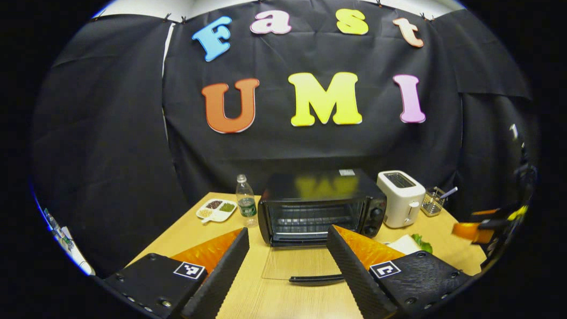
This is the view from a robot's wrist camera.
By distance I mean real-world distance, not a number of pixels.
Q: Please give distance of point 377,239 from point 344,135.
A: Close to 52.9 centimeters.
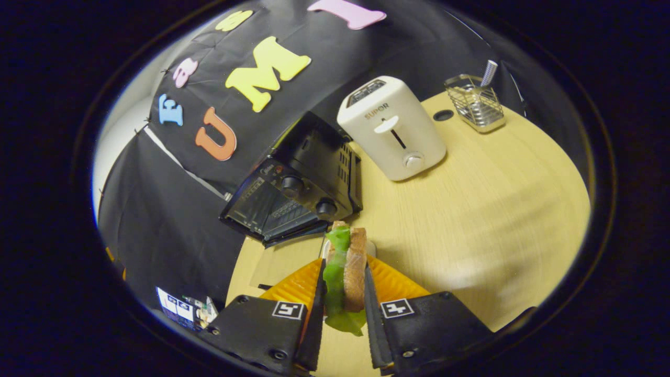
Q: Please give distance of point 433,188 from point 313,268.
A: Close to 21.9 centimeters.
